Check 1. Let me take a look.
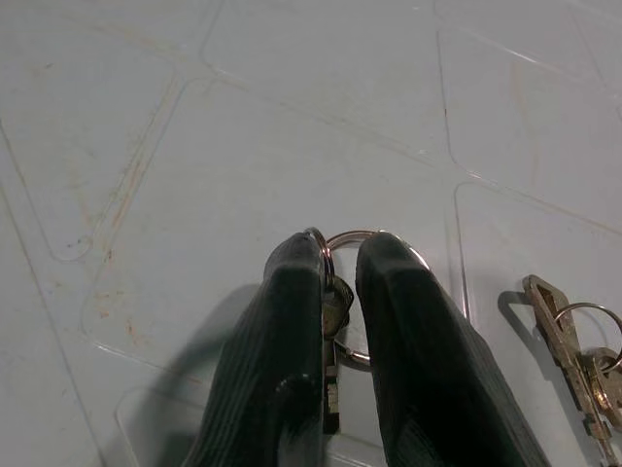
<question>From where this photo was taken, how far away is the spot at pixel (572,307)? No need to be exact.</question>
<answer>Estimated at 13 cm.</answer>
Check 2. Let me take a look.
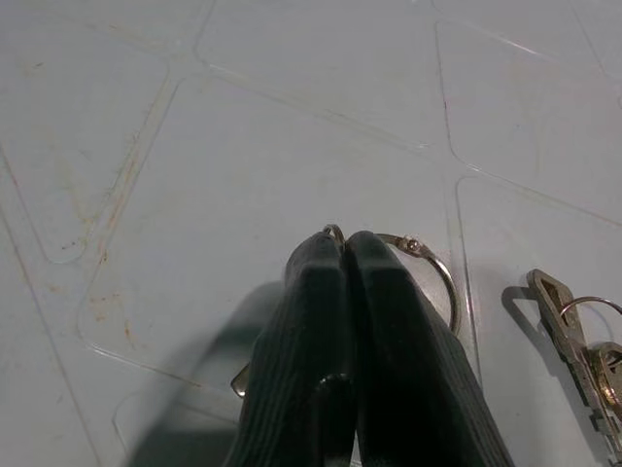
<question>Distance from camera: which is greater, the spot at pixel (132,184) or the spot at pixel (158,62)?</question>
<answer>The spot at pixel (158,62) is the more distant one.</answer>
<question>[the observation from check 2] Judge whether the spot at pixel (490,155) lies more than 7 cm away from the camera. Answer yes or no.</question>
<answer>Yes.</answer>
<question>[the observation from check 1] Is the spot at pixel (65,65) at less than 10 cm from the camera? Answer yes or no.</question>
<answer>No.</answer>
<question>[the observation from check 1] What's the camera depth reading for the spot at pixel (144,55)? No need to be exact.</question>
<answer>15 cm from the camera.</answer>
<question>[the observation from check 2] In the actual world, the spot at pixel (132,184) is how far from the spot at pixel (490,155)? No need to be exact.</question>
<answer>I'd say 14 cm.</answer>
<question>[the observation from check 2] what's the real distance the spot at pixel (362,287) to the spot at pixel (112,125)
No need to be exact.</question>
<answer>They're about 10 cm apart.</answer>
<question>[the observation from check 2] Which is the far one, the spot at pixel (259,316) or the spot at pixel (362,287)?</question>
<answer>The spot at pixel (259,316), it's more distant.</answer>
